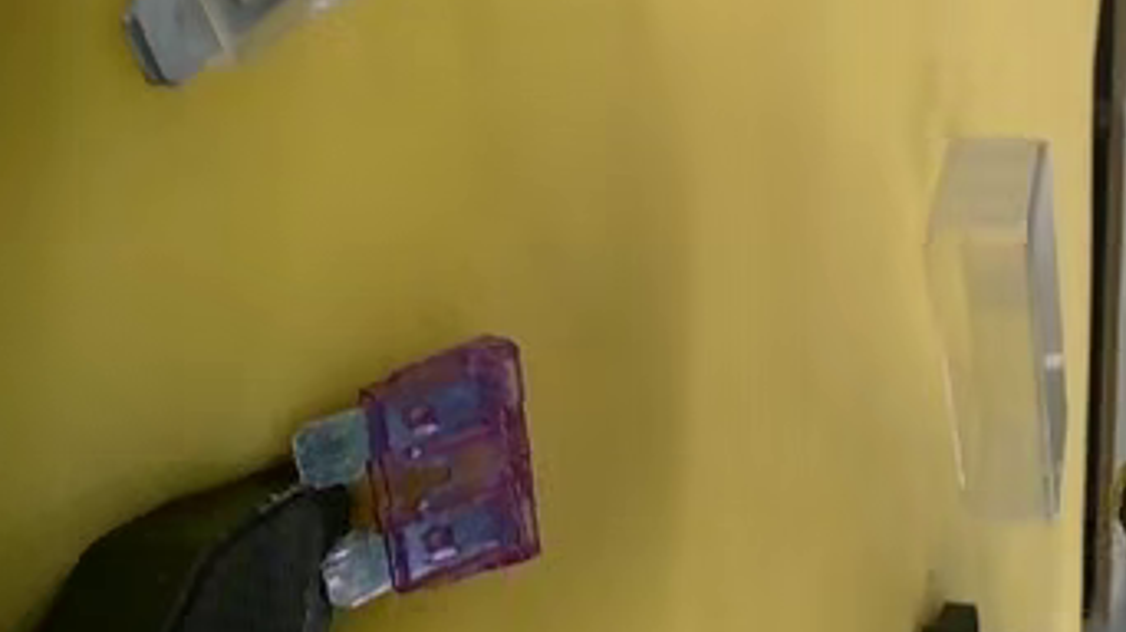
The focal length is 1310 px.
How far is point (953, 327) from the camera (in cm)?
27.3
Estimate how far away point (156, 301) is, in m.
0.075
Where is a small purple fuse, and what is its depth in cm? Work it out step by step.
Location: (432, 432)
Edge pixels: (397, 372), (449, 579)
Size in pixels = sqrt((449 - 397)^2 + (579 - 372)^2) = 213 px
Physical size ≈ 1.5 cm
Distance from the camera = focal length * physical size / size in pixels = 1310 * 1.5 / 213 = 9.2 cm
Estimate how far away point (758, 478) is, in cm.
16.5
